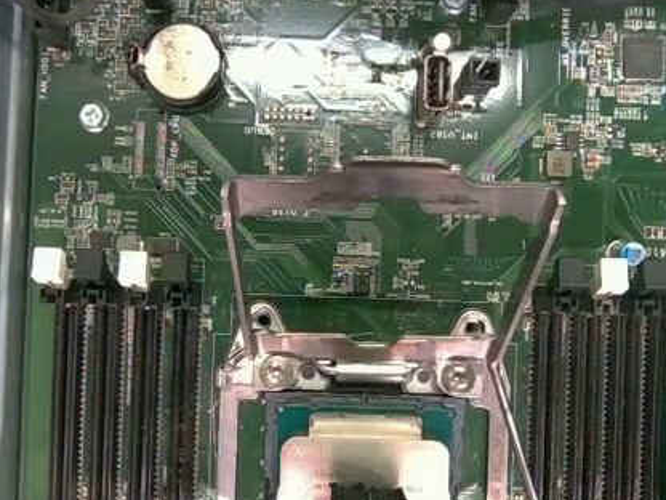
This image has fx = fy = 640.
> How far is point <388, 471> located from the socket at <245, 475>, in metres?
0.038m
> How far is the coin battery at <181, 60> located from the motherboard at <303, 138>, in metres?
0.037m
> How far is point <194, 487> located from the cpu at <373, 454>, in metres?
0.049m
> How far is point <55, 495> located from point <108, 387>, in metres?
0.032m
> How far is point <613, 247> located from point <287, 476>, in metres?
0.106m
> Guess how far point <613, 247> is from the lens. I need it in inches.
6.7in
